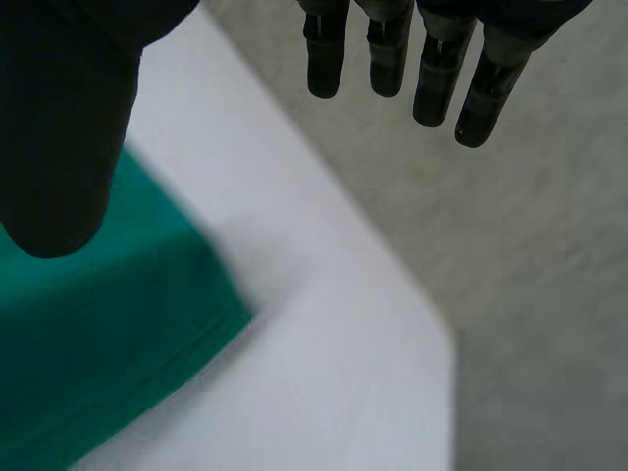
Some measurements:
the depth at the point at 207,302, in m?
About 0.267 m from the camera.

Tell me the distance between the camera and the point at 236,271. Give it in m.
Close to 0.310 m.

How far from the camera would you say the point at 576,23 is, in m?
Its depth is about 0.454 m.

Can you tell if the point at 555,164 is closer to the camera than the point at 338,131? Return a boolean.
true

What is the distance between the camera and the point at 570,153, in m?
Maybe 0.491 m.

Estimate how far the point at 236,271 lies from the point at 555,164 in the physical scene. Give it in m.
They're about 0.440 m apart.

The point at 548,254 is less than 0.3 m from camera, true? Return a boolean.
false

